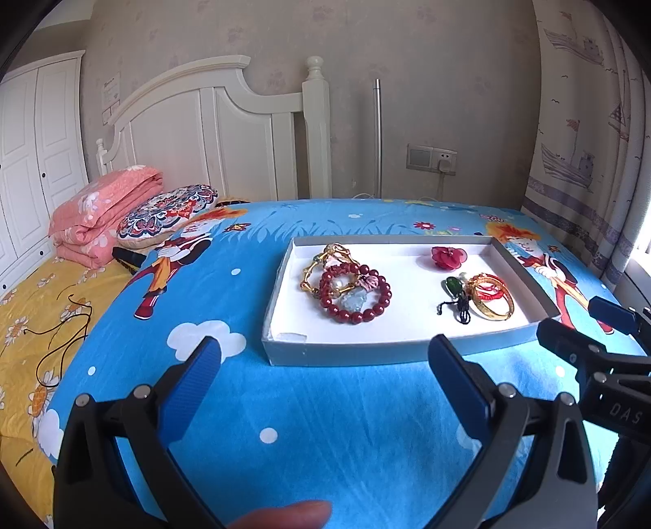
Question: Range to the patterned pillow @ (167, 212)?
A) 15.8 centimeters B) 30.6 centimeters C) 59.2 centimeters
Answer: C

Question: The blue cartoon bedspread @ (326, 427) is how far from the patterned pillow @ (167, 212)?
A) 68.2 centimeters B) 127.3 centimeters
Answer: A

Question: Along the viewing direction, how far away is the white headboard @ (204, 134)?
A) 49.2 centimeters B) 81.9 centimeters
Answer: B

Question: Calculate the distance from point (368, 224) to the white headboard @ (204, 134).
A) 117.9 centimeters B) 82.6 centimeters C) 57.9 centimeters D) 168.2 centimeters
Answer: B

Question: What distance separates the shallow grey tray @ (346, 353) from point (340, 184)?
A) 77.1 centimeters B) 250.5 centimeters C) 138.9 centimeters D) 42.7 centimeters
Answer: A

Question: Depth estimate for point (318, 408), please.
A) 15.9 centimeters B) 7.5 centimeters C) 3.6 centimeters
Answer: A

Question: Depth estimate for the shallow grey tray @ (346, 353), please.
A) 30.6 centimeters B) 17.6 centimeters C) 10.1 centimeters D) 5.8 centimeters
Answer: B

